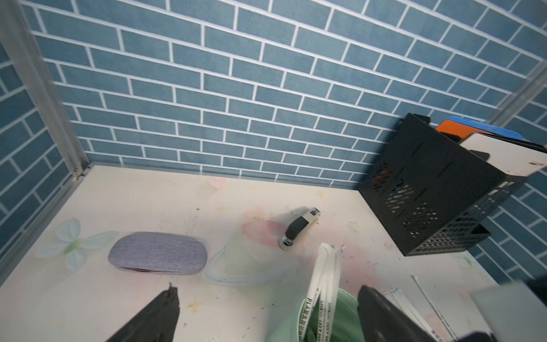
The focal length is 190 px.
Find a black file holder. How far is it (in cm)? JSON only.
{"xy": [430, 189], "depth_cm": 47.0}
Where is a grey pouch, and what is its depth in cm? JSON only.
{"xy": [160, 253], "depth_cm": 34.3}
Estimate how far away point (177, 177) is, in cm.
52.6
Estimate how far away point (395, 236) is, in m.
0.56
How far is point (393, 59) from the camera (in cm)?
46.0
